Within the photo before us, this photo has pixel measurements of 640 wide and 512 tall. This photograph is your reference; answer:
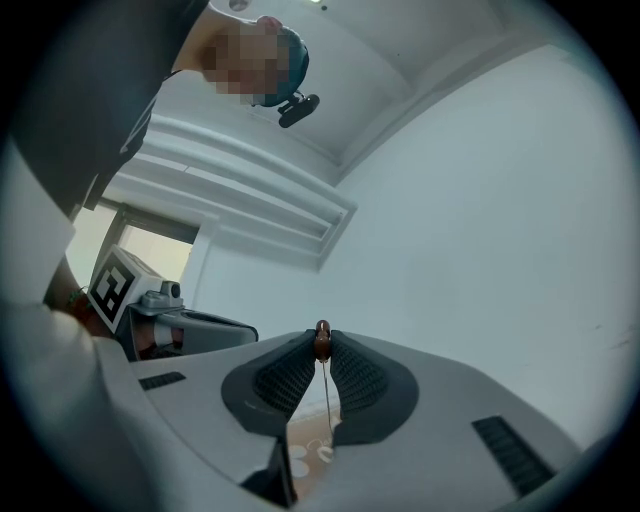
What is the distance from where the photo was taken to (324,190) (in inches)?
39.89

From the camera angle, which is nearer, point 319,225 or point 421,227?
point 421,227

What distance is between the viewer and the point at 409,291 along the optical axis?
2.059ft

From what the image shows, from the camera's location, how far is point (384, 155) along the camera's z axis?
3.329 feet

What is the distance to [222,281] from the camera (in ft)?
3.171

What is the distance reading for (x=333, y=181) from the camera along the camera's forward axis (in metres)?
1.769

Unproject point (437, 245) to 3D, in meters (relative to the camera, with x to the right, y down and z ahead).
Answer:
(0.512, -0.041, 0.566)

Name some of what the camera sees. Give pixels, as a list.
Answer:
- thin spoon [322,341]

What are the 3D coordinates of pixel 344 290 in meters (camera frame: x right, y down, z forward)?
(0.164, 0.246, 1.018)

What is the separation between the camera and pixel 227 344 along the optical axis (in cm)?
12.6

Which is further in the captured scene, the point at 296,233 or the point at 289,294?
the point at 296,233

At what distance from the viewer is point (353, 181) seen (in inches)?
51.25

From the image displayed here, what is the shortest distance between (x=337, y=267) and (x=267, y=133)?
69.70 inches

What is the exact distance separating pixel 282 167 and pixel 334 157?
1.342 meters

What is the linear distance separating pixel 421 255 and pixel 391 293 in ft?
0.773

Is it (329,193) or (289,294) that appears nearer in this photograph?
(329,193)

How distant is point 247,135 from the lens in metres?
1.331

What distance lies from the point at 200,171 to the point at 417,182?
1.539 meters
